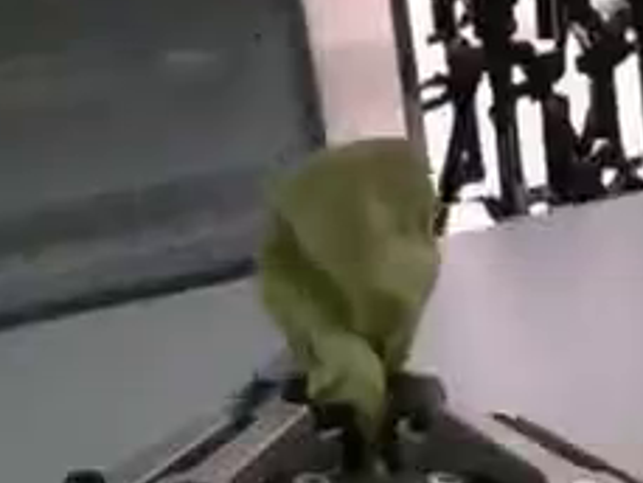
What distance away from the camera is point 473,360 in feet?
1.485

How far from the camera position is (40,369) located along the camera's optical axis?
0.542 meters

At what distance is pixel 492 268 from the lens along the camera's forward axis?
59.2 centimetres

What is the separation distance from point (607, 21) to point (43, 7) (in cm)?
85.0

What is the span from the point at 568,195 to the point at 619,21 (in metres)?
0.345

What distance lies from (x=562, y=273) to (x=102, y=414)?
27.7cm

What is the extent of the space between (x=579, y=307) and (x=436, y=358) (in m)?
0.093

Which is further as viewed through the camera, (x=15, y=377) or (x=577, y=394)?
(x=15, y=377)

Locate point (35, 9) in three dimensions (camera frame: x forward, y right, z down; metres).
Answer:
(1.328, -0.420, -0.340)

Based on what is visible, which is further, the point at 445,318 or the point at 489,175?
the point at 489,175

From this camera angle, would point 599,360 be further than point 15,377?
No

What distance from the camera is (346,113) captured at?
4.864 feet

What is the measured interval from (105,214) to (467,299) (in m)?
0.841

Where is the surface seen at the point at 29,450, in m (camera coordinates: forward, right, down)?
(0.432, -0.134, 0.095)

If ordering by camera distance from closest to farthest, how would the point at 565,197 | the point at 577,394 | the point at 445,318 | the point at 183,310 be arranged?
the point at 577,394
the point at 445,318
the point at 183,310
the point at 565,197

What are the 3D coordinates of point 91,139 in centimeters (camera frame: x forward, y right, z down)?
(137.9, -34.6, -15.5)

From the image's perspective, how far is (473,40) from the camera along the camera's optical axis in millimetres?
1327

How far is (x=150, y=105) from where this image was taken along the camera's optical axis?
139.3 cm

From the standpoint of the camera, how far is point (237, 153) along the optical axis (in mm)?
1442

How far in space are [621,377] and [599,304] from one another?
0.317ft

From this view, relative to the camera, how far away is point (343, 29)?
57.72 inches

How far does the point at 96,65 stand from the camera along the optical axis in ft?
4.470

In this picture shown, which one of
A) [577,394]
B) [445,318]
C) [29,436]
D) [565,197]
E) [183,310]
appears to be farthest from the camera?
[565,197]
